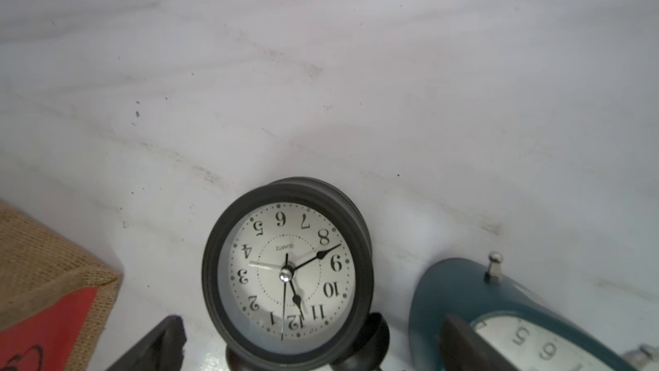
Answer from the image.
If a detector's box slid from the teal alarm clock located at (x=556, y=351) onto the black round twin-bell alarm clock located at (x=288, y=279) by mistake, did it slide right or left?
left
To put the teal alarm clock located at (x=556, y=351) on the opposite side of the black round twin-bell alarm clock located at (x=288, y=279) in the camera's view, should it be moved left or right?
left
From which side should air be blown at the tan burlap canvas bag located at (x=9, y=320) to move it toward the photo's middle, right or left?
left
